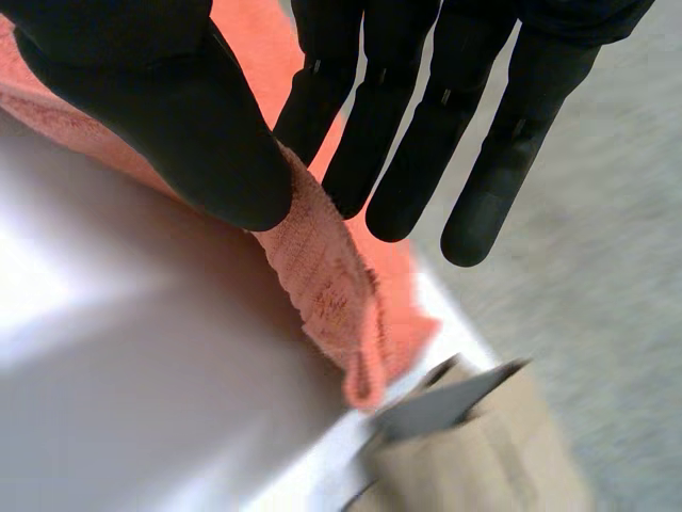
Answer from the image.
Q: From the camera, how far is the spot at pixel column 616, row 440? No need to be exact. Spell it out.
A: fifty-one centimetres
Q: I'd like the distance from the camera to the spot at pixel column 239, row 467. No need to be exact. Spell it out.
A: nineteen centimetres
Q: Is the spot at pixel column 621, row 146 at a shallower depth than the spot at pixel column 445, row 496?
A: no
